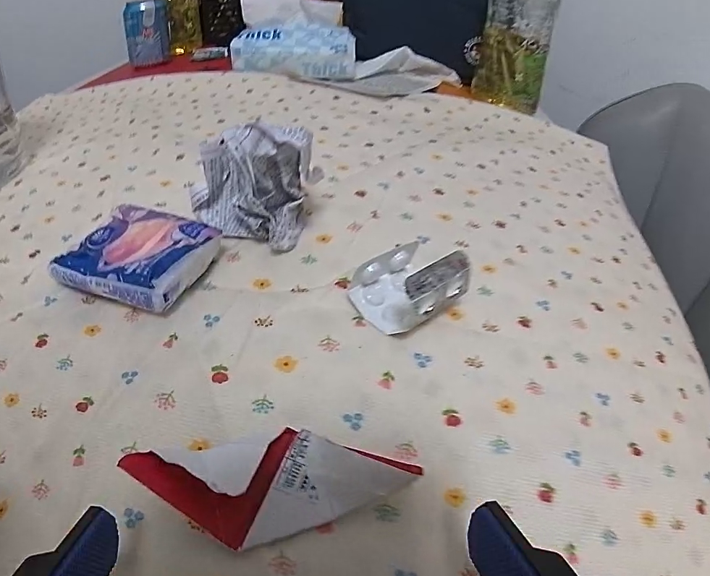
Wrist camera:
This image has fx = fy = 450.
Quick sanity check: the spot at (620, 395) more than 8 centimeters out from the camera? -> Yep
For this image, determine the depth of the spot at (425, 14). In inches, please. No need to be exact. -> About 20 inches from the camera.
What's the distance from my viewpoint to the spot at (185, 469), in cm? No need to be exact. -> About 12 centimeters from the camera.
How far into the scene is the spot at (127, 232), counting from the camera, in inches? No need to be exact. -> 8 inches, roughly.
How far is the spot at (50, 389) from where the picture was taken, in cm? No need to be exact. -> Maybe 14 centimeters.
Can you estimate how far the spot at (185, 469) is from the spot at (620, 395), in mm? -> Best guess: 189 millimeters.
